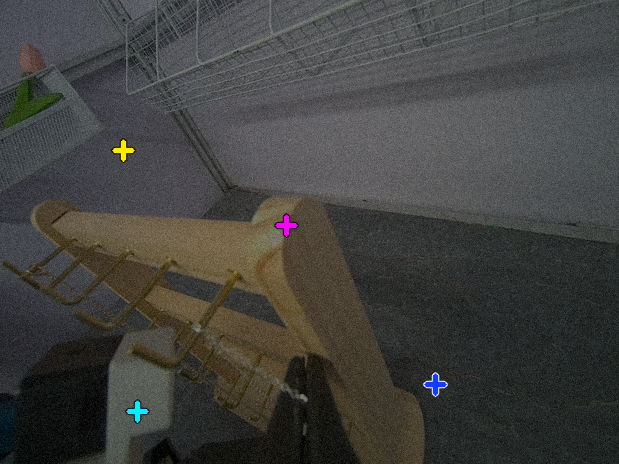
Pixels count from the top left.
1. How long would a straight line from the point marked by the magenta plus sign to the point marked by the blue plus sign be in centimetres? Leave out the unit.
29
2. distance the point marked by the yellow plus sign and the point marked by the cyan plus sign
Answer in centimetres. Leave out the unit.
67
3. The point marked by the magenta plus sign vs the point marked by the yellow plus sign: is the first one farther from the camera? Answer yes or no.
No.
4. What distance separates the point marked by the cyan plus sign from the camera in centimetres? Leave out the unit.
8
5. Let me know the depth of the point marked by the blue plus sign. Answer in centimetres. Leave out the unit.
28
